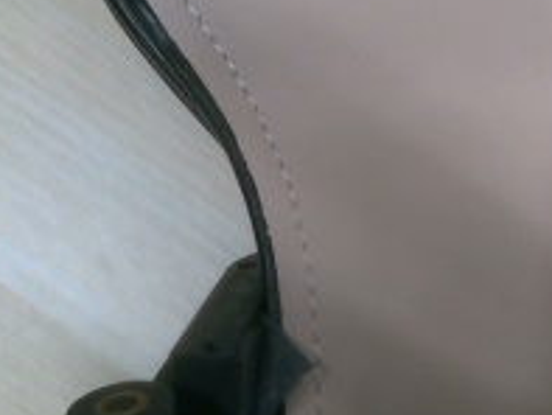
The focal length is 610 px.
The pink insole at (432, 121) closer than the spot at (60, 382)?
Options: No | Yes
Yes
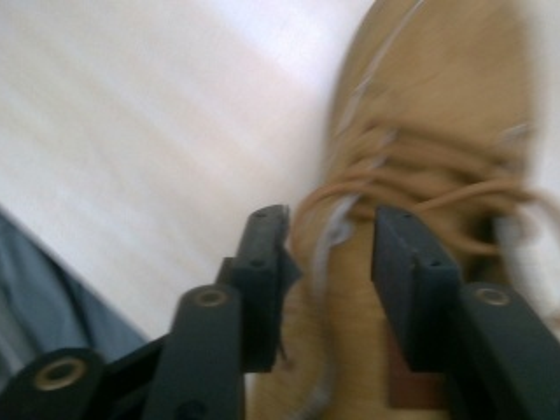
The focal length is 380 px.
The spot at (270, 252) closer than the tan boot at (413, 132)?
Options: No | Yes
Yes
